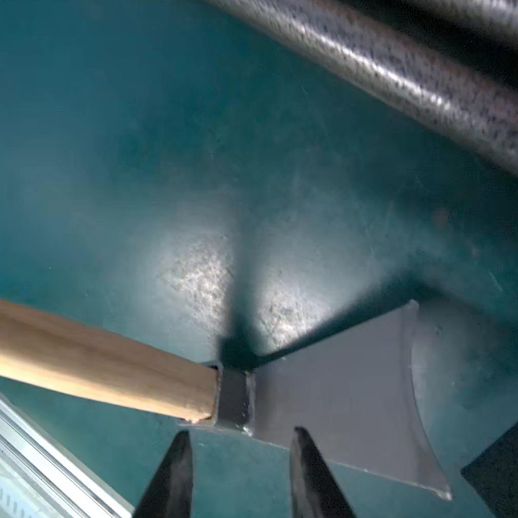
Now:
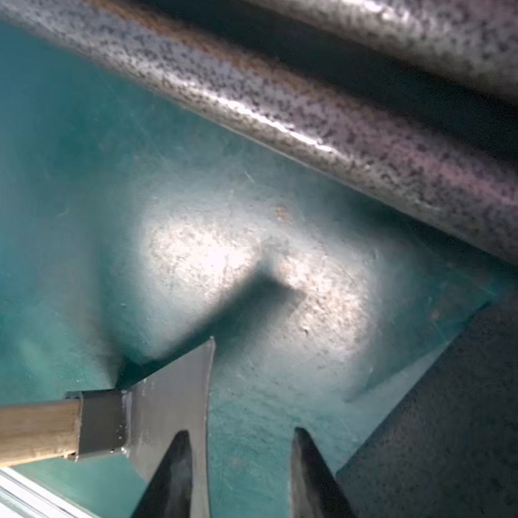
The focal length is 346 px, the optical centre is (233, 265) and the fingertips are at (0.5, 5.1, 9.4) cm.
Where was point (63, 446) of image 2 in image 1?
[204, 406]
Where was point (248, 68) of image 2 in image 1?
[482, 80]
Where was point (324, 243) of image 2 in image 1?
[478, 253]
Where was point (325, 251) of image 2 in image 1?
[476, 260]
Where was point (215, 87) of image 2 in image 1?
[446, 93]
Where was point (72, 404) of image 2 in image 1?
[209, 370]
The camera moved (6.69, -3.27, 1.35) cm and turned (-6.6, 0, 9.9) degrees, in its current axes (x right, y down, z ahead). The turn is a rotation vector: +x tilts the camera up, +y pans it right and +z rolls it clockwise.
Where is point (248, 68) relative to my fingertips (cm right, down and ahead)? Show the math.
In image 1: (482, 80)
Lens distortion: small
With the camera's turn undone = (482, 80) rotated by (6.6, 0, -9.9) degrees = (460, -20)
Shift in x = 460 - 248 = 212 px
Pixels from centre = 460 - 233 = 227 px
Depth = (focal length × move right - pixels from centre × move ahead) / shift = (346 × 6.69 - 227 × 1.35) / 212 = (2314.74 - 306.45) / 212 = 2008.29 / 212 = 9.5 cm
Right of the camera ≈ 0.4 cm
Down from the camera ≈ -5.0 cm
From the fingertips = (right, down, depth) - fingertips = (0.4, -5.0, 9.5) - (0.5, 5.1, 9.4) = (-0.1, -10.1, 0.1) cm
Would the fingertips close on that exact spot? no
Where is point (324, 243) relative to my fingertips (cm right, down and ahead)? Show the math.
In image 1: (478, 253)
Lens distortion: small
With the camera's turn undone = (478, 253) rotated by (6.6, 0, -9.9) degrees = (473, 170)
Shift in x = 473 - 324 = 149 px
Pixels from centre = 473 - 233 = 240 px
Depth = (focal length × move right - pixels from centre × move ahead) / shift = (346 × 6.69 - 240 × 1.35) / 149 = (2314.74 - 324) / 149 = 1990.74 / 149 = 13.4 cm
Right of the camera = (x - centre x) × depth / focal length = (324 - 233) × 13.4 / 346 = 3.5 cm
Down from the camera = (y - centre y) × depth / focal length = (243 - 265) × 13.4 / 346 = -0.9 cm
From the fingertips = (right, down, depth) - fingertips = (3.5, -0.9, 13.4) - (0.5, 5.1, 9.4) = (3.0, -6.0, 4.0) cm
Would the fingertips close on that exact spot? no
